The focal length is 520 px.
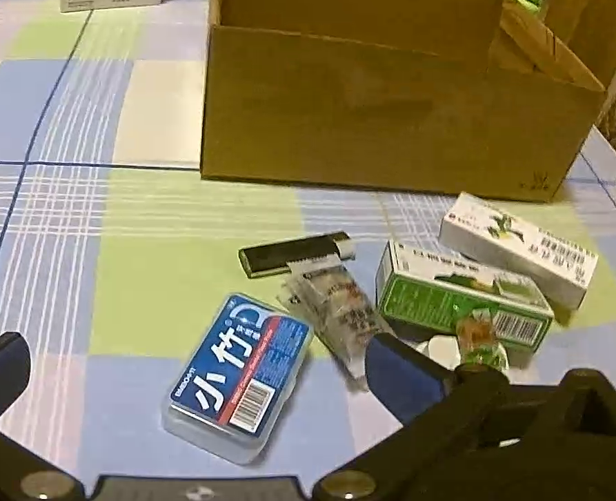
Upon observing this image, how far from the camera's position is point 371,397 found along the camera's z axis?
11.49 inches

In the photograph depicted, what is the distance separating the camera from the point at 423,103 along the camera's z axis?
35.4 cm

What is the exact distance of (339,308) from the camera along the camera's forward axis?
0.989 ft

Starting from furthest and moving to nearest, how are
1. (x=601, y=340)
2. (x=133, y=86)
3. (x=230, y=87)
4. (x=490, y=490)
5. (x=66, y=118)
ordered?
(x=133, y=86) → (x=66, y=118) → (x=601, y=340) → (x=230, y=87) → (x=490, y=490)

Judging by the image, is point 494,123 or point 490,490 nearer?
point 490,490

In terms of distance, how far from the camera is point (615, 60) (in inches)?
38.44

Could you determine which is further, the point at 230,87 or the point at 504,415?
the point at 230,87

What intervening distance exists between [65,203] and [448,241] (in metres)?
0.287

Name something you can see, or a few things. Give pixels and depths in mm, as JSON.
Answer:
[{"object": "blue-labelled plastic case", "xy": [238, 379], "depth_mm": 247}]

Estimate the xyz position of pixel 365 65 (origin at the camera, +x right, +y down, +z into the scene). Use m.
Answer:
(0.041, -0.120, 0.326)

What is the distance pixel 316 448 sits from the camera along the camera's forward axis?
264 mm

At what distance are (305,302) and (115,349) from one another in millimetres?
117

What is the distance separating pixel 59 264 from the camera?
0.304m

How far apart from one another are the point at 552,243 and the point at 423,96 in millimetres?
144

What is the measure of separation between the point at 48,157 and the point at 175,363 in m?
0.208

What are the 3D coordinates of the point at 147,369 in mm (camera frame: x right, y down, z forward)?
(-87, 68, 272)

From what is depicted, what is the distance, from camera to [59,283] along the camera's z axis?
295 millimetres

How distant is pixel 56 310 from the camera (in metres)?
0.281
